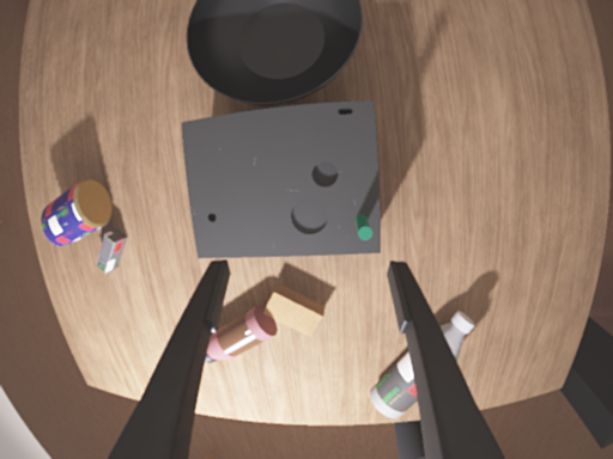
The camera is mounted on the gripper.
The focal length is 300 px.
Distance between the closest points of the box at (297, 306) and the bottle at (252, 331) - 0.2 inches
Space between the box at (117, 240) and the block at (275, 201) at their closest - 6.3 inches
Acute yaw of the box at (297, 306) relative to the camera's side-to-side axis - 27 deg
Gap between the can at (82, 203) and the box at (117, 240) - 0.4 inches
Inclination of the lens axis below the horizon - 75 deg
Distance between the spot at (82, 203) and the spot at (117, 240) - 3.0 inches
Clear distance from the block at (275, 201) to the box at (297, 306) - 2.4 inches
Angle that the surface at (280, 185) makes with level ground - 0 deg
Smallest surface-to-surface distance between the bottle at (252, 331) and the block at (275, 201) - 3.4 inches
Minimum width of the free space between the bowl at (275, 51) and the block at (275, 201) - 0.2 inches
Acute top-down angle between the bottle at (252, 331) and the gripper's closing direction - 37 deg
